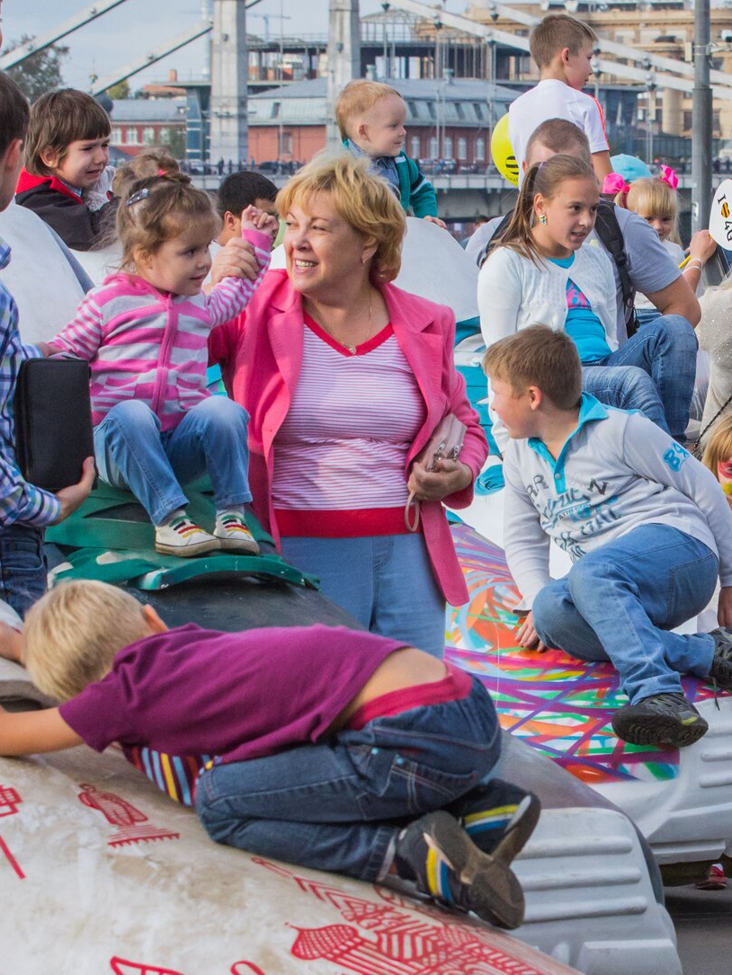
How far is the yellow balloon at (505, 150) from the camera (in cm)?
1445.7
